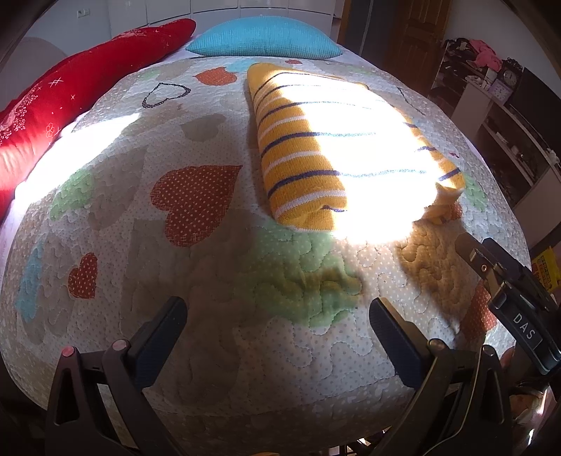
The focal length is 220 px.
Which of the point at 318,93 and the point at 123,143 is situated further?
the point at 123,143

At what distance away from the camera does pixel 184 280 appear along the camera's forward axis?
5.61 inches

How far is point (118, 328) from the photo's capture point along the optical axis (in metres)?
0.115

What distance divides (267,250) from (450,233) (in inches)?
7.94

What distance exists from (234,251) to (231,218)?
31 millimetres

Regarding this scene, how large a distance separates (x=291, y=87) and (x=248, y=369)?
0.254m

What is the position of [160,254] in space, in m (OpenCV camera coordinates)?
(-0.093, 0.015, 0.152)

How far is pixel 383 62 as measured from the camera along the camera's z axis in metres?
1.972

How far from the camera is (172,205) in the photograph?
0.587 ft

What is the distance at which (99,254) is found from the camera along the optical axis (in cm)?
14.5

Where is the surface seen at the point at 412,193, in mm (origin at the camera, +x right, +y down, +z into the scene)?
(117, -36, 159)

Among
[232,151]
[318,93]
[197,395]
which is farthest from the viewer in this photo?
[232,151]

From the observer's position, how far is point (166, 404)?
95mm

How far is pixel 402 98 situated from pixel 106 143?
602 mm

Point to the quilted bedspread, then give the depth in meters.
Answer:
(196,287), 0.140 meters

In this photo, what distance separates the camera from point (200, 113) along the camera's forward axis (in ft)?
0.885

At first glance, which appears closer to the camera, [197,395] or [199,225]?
[197,395]

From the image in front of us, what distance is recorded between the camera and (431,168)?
0.179m
